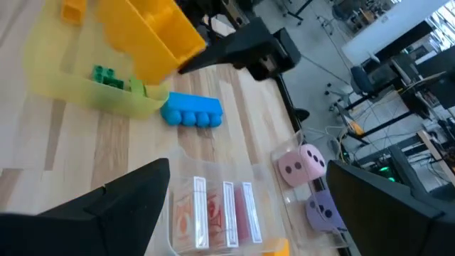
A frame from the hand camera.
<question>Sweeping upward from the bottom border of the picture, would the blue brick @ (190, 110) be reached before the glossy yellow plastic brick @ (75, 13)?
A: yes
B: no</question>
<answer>A</answer>
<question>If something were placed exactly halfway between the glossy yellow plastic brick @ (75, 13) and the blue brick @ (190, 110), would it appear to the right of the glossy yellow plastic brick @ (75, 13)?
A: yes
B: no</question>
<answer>A</answer>
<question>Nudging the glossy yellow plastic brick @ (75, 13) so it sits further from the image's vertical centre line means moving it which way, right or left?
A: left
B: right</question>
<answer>A</answer>
